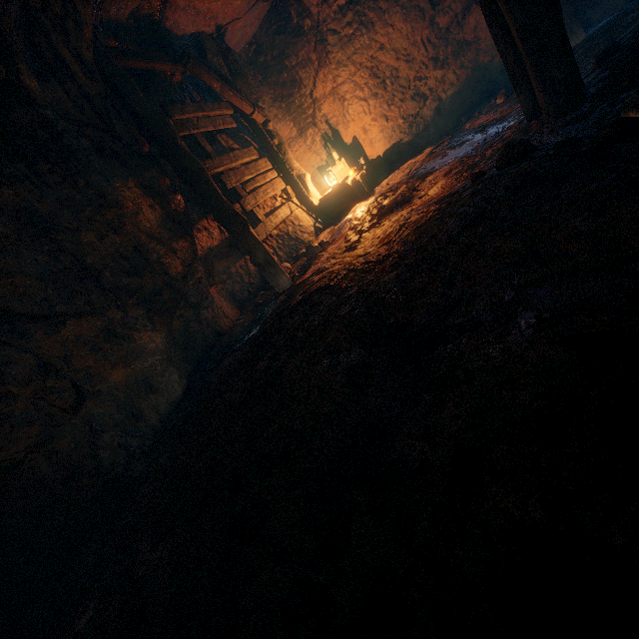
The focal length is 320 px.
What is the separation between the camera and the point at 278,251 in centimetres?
682

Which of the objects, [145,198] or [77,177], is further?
[145,198]

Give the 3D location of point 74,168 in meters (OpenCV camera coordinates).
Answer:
(-2.95, -1.82, 3.85)

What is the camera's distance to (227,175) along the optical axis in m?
5.70

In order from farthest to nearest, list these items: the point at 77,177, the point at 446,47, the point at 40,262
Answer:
1. the point at 446,47
2. the point at 77,177
3. the point at 40,262

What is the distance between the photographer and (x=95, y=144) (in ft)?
13.8

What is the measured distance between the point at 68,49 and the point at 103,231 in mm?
2203

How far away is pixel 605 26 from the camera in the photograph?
498 cm

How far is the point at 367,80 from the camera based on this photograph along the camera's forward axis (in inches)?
296

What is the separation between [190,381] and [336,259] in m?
2.75

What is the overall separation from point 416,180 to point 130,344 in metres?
4.75

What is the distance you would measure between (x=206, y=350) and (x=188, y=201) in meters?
2.61

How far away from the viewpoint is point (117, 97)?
172 inches

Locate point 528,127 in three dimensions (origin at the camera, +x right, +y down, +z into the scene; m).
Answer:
(2.34, -2.15, 3.57)

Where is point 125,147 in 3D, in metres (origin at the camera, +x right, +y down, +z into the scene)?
(-2.72, -2.41, 4.48)

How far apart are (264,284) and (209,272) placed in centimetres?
112

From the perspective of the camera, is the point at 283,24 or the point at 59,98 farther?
the point at 283,24

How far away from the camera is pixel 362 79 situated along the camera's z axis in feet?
24.6

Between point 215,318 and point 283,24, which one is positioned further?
point 283,24

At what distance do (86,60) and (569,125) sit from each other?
18.5 feet

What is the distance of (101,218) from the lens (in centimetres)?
402

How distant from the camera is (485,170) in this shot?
3.32m

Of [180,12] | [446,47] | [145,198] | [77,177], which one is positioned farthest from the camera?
[446,47]
